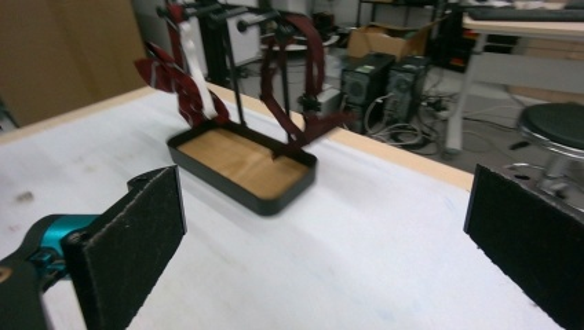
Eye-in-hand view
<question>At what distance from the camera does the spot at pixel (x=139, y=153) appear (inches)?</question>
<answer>17.2 in</answer>
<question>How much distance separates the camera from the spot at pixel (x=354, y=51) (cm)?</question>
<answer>256.8 cm</answer>
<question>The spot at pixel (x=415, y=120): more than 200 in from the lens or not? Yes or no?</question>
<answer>no</answer>
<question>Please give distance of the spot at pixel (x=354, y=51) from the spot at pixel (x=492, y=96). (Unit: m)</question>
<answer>1.112 m</answer>
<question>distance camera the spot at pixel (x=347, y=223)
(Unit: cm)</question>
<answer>32.0 cm</answer>
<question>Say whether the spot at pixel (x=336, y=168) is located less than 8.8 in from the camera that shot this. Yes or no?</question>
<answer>no</answer>
